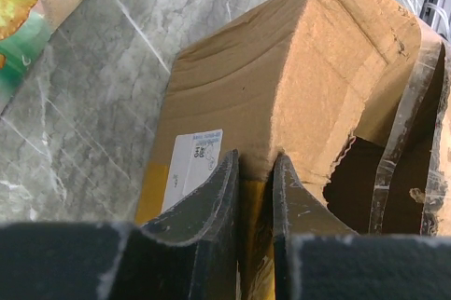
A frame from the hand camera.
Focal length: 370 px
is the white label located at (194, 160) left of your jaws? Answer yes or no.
yes
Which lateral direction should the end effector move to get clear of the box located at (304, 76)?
left
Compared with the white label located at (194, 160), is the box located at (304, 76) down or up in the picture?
up
